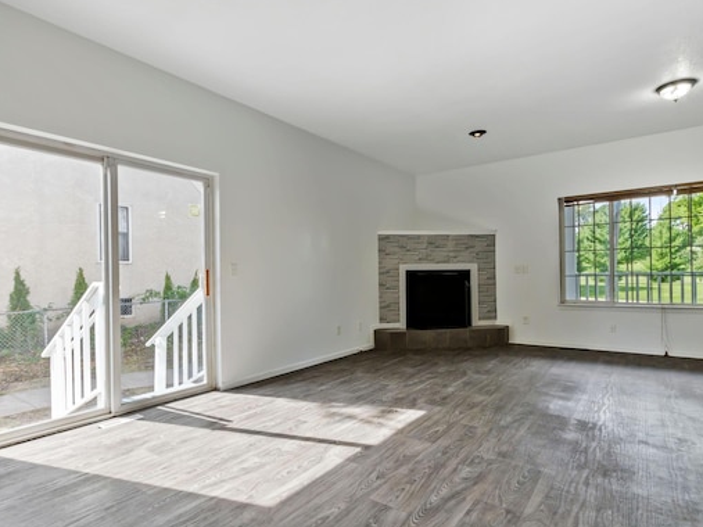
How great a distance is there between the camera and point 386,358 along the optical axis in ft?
16.7

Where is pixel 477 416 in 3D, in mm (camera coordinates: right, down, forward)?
(906, 1113, 2965)

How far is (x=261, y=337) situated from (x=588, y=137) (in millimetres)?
4628

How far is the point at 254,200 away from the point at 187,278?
1.03m

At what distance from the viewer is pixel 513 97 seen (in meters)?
3.96

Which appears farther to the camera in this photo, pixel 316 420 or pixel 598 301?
pixel 598 301

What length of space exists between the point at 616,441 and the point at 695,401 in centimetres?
137

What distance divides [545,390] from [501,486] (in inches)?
76.6

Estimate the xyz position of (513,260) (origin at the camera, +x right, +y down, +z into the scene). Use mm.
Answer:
(2357, -41, 6100)

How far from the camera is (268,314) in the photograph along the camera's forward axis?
4156mm

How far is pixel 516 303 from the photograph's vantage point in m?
6.04

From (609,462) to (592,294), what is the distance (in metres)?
3.95

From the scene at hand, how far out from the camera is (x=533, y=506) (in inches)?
71.8

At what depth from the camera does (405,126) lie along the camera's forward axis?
15.3 ft

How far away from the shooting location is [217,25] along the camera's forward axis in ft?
8.81

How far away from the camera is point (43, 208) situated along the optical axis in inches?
106

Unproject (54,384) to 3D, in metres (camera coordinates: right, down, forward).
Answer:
(-2.09, 0.85, 2.73)

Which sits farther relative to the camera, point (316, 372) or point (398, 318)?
point (398, 318)

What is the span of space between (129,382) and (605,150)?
6.06 meters

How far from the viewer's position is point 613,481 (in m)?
2.05

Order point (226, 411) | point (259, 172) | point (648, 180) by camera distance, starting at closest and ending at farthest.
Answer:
point (226, 411), point (259, 172), point (648, 180)

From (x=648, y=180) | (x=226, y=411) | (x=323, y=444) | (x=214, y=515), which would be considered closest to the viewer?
(x=214, y=515)

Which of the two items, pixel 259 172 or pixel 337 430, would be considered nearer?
pixel 337 430
